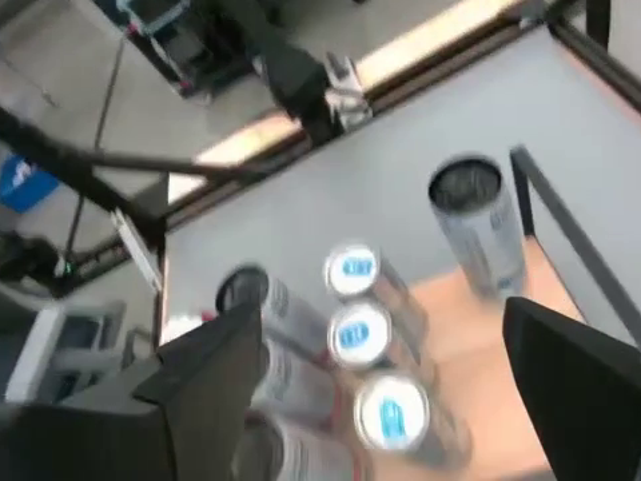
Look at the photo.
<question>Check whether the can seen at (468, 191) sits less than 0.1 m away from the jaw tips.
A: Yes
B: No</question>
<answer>B</answer>
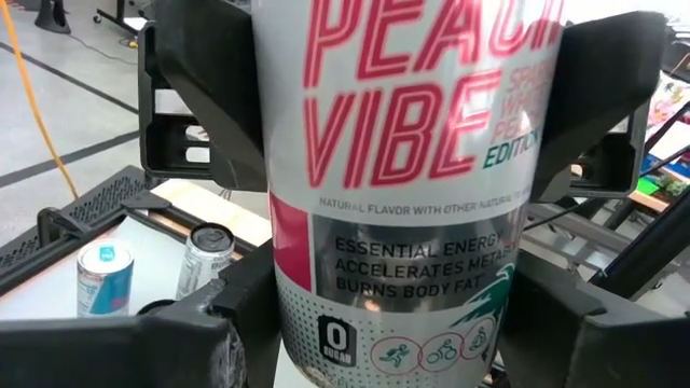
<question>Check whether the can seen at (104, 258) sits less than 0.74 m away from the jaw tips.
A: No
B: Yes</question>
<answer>B</answer>
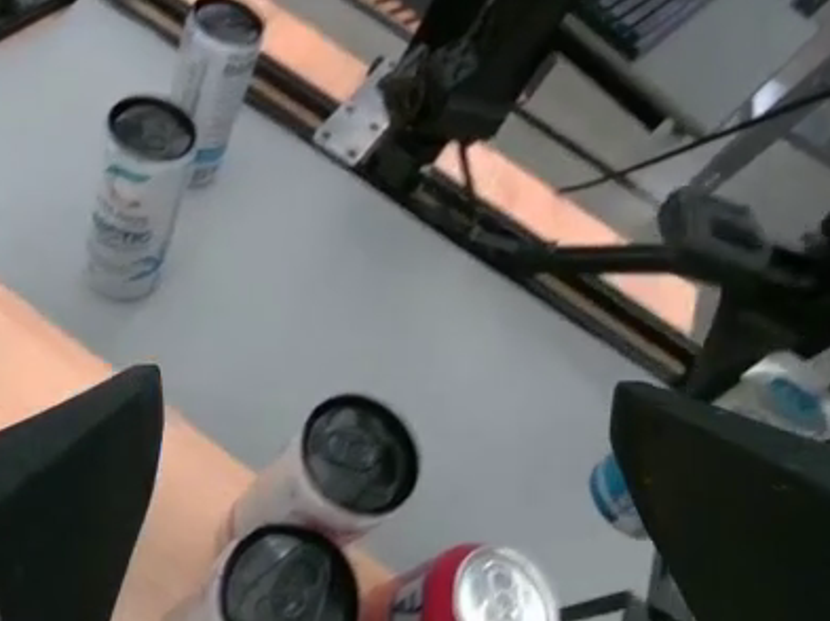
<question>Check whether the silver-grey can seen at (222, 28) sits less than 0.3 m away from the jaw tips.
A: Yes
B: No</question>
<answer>B</answer>
